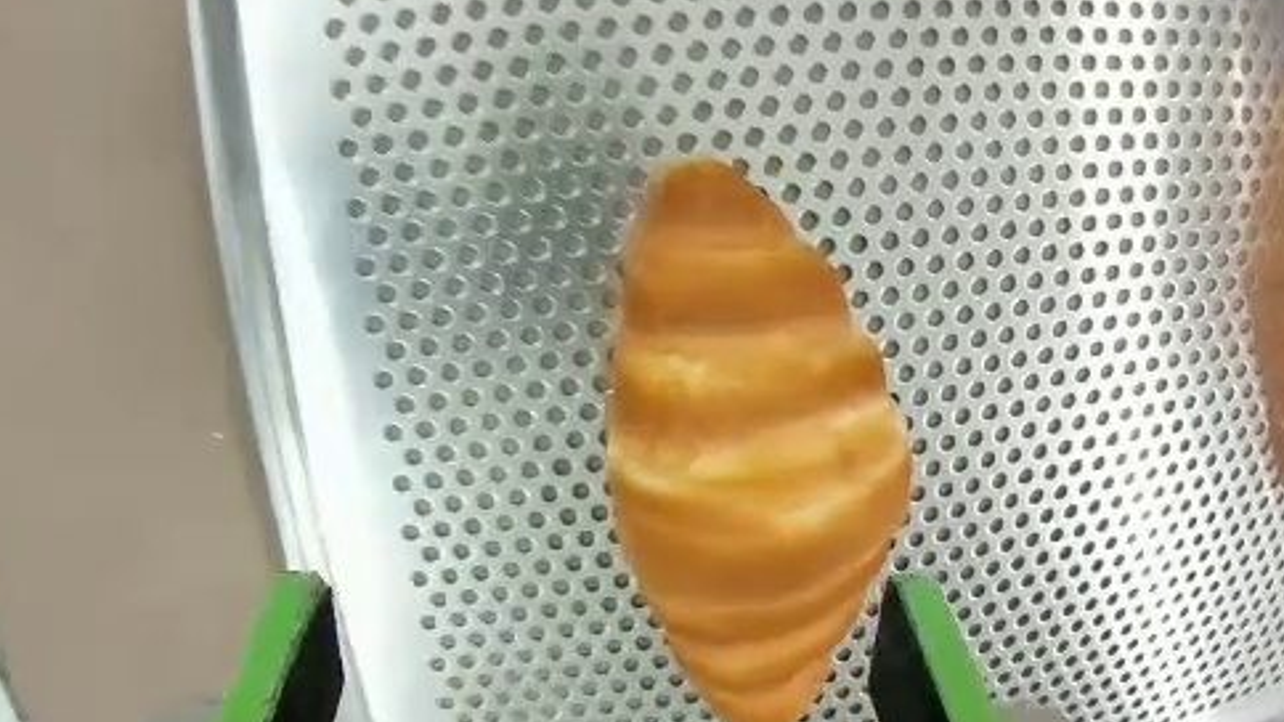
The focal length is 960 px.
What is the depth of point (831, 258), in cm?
22.7
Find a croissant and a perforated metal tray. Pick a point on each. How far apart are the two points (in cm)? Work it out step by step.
Croissant: at (760, 452), depth ≈ 19.1 cm
Perforated metal tray: at (1033, 78), depth ≈ 21.7 cm
Difference in the image plane ≈ 11.4 cm
Depth difference = 21.7 - 19.1 = 2.6 cm
Straight-line distance = sqrt(difference in the image plane^2 + depth difference^2) = sqrt(11.4^2 + 2.6^2) = 11.7 cm
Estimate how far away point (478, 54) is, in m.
0.208
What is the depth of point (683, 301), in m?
0.194
